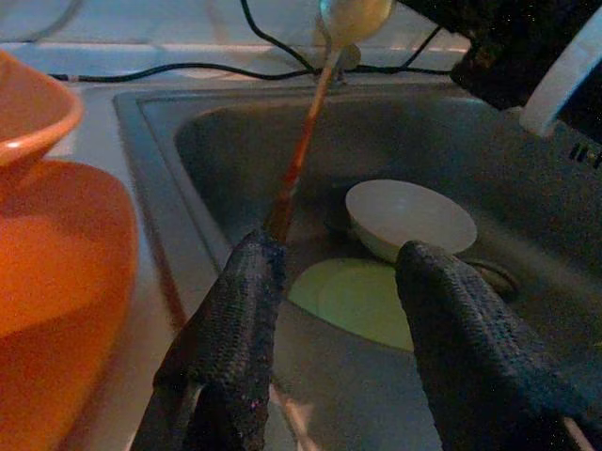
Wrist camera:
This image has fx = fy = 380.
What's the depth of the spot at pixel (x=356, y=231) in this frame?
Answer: 470 millimeters
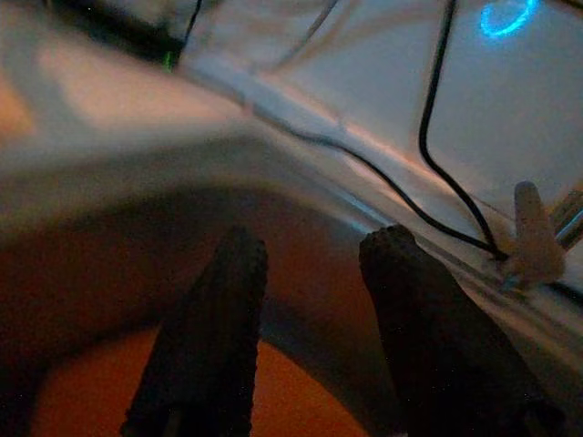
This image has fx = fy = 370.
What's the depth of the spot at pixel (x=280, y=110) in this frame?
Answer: 389 millimeters
